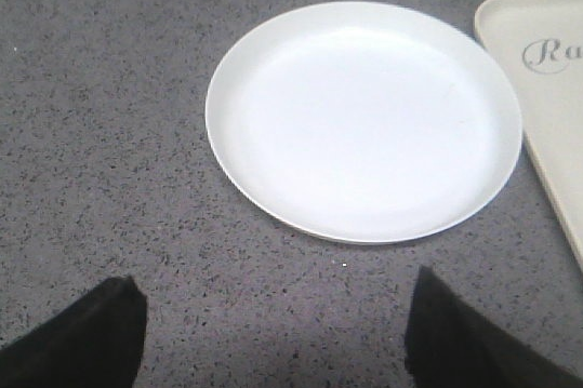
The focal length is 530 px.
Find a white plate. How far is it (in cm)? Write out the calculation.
Location: (363, 122)
Edges: (207, 122), (520, 122)
Apparent size = 520 - 207 = 313 px
Physical size: about 18.2 cm
Distance from the camera = focal length * physical size / apparent size = 530 * 18.2 / 313 = 30.8 cm
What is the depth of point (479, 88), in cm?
33.3
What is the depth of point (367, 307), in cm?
27.1
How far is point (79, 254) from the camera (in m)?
0.290
